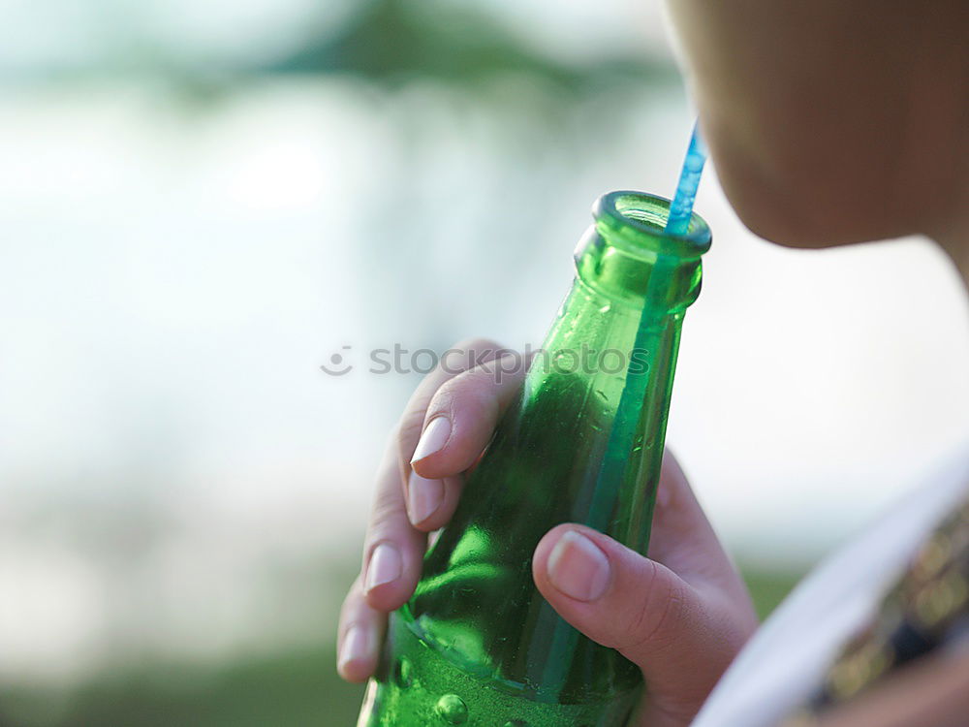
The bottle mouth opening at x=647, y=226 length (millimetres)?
26 millimeters.
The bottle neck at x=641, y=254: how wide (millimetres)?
27 millimeters.
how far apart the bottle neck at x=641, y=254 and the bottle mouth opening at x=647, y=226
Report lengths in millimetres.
10 millimeters.
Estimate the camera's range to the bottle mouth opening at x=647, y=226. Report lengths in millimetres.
345 millimeters.
